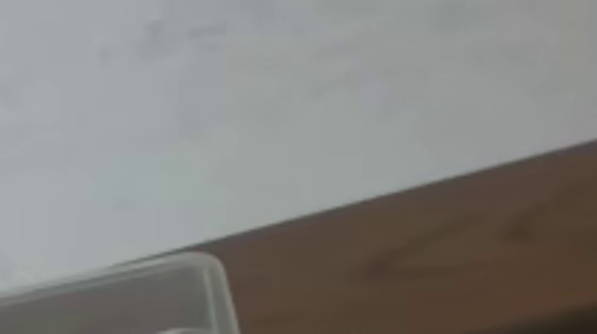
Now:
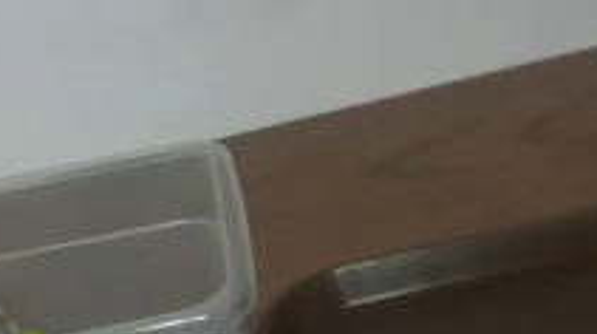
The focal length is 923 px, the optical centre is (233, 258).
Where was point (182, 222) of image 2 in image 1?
[177, 331]
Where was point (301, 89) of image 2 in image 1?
[292, 190]
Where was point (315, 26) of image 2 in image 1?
[304, 131]
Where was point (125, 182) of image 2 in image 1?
[122, 293]
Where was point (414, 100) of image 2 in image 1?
[402, 200]
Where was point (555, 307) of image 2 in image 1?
out of view
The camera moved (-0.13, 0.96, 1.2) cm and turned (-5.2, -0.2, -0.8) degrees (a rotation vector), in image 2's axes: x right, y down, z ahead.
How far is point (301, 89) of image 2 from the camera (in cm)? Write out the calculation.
In image 1: (292, 190)
Lens distortion: small
Corrected for the turn = (292, 190) rotated by (5.2, 0.2, 0.8) degrees = (297, 106)
Disparity in y = 106 - 89 = 17 px
Pixels from centre = 106 - 258 = -152 px
Depth = (focal length * move down - pixels from centre * move ahead) / disparity = (923 * 0.96 - (-152) * 1.2) / 17 = (886.08 - (-182.4)) / 17 = 1068.48 / 17 = 62.9 cm
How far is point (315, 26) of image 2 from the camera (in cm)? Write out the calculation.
In image 1: (304, 131)
Lens distortion: small
Corrected for the turn = (304, 131) rotated by (5.2, 0.2, 0.8) degrees = (311, 45)
Disparity in y = 45 - 26 = 19 px
Pixels from centre = 45 - 258 = -213 px
Depth = (focal length * move down - pixels from centre * move ahead) / disparity = (923 * 0.96 - (-213) * 1.2) / 19 = (886.08 - (-255.6)) / 19 = 1141.68 / 19 = 60.1 cm
